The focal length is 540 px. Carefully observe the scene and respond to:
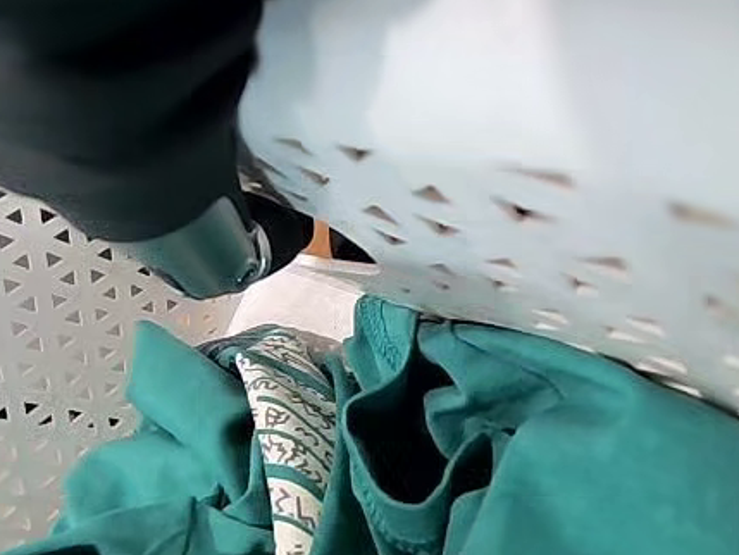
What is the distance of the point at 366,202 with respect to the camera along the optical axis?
0.074 meters

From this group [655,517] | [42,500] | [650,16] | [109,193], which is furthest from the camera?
[42,500]

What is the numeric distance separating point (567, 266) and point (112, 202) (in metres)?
0.056

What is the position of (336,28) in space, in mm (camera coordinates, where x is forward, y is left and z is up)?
(53, 3, 24)

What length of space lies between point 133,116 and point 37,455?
0.719 ft

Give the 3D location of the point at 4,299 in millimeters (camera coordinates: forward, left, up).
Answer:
(208, 137, -8)

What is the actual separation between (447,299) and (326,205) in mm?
36

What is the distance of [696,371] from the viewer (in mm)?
82

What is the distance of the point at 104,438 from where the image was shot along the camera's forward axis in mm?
236

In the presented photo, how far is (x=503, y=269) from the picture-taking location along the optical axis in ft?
0.254

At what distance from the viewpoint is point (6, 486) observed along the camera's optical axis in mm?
218

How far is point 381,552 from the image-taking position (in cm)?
11.9

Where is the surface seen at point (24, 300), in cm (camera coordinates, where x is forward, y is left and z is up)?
(21.2, 13.2, -0.9)

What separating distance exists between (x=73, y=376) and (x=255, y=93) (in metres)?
0.206

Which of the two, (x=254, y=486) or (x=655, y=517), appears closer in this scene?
(x=655, y=517)

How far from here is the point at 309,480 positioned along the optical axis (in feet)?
0.443

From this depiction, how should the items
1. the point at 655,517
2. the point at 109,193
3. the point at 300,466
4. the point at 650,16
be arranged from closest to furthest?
the point at 650,16
the point at 109,193
the point at 655,517
the point at 300,466

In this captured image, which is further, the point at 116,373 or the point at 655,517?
the point at 116,373

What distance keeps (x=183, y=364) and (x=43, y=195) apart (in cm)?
11.8

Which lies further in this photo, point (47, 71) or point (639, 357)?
point (639, 357)

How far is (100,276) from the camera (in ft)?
0.750

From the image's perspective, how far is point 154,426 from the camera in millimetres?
179
